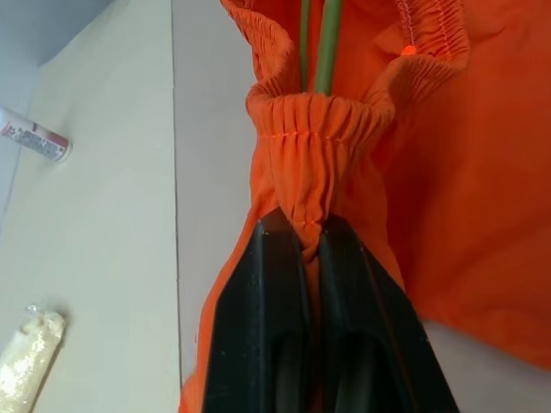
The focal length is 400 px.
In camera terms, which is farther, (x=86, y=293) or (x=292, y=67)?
(x=86, y=293)

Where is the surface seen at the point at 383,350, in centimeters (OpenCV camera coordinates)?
(1.6, 2.2, 6.1)

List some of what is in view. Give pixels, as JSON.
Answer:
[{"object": "thin grey-green wire hanger", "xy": [330, 26]}]

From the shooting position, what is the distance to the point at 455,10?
0.12m

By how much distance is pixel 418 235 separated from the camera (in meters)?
0.21

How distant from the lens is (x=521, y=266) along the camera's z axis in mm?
187

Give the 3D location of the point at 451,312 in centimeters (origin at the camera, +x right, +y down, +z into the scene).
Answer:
(8.5, 5.2, 19.5)

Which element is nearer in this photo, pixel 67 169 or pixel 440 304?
pixel 440 304

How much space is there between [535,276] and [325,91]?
15.1 cm

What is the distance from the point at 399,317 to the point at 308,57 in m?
0.08

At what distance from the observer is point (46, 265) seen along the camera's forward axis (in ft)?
1.54

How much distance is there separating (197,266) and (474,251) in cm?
20.9

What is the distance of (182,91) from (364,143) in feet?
1.29

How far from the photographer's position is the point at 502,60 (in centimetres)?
23.3

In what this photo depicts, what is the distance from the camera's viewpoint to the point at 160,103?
45.6 centimetres

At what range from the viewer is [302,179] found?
0.08 m

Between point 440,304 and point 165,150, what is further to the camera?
point 165,150

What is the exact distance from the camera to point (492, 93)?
0.747 ft
